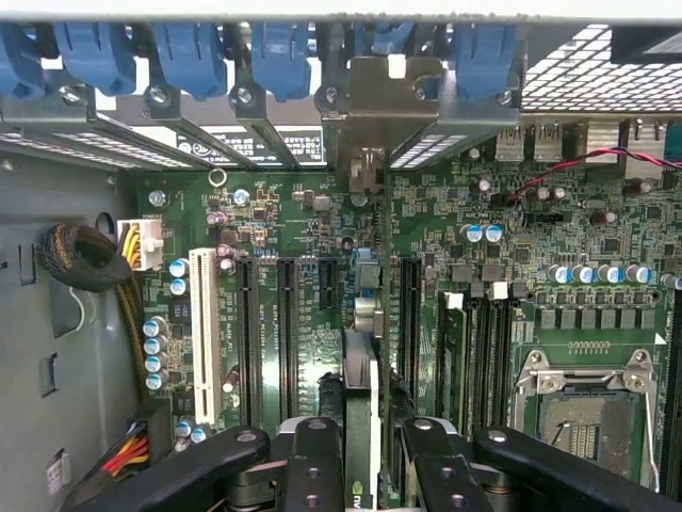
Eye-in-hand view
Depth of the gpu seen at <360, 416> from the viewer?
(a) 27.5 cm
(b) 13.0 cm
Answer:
b
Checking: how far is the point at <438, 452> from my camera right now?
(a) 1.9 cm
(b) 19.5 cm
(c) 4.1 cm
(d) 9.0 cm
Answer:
d
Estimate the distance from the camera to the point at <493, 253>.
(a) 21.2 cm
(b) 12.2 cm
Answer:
a
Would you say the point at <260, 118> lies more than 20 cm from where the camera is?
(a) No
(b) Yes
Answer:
a
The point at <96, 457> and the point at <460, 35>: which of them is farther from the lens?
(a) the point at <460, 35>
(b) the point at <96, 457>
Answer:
b
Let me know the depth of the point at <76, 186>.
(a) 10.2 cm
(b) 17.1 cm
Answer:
b
